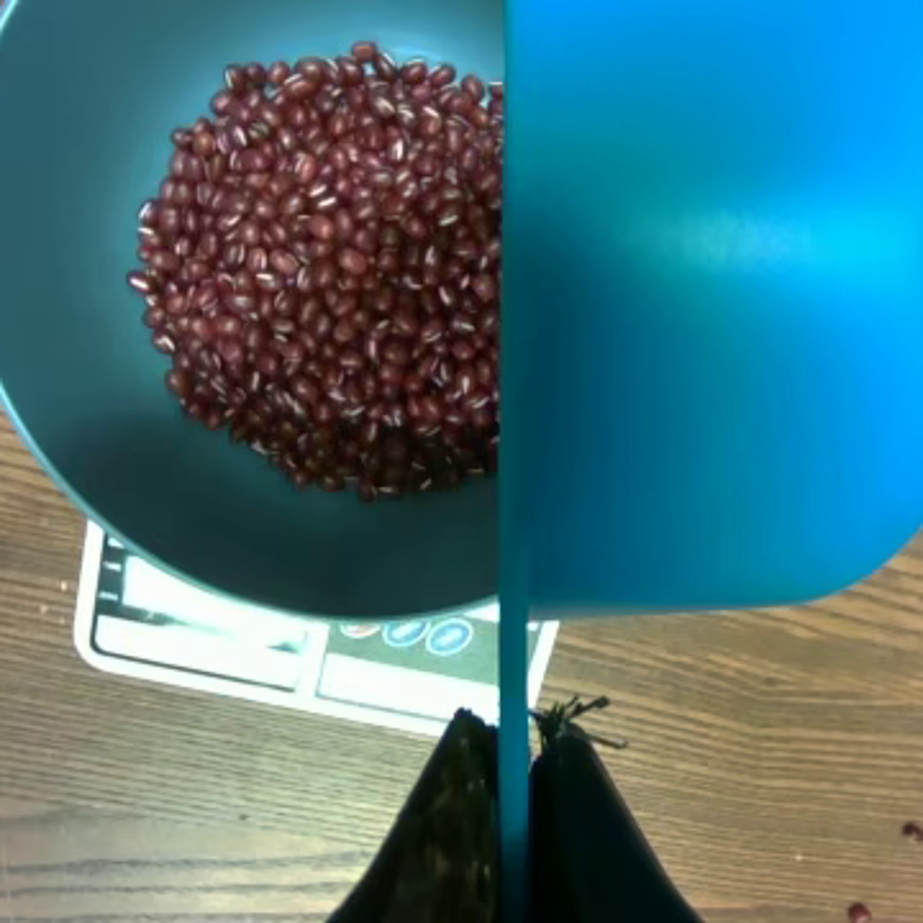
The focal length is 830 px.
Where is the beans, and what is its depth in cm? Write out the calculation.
Position in the image: (326, 270)
Opposite edges: (312, 485), (318, 59)
Size in the image = √((318 − 312)² + (485 − 59)²) = 426 px
Actual size ≈ 11.4 cm
Depth = focal length × actual size ÷ size in the image = 830 × 11.4 ÷ 426 = 22.2 cm
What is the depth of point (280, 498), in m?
0.220
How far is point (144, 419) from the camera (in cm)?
20.6
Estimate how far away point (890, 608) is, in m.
0.309
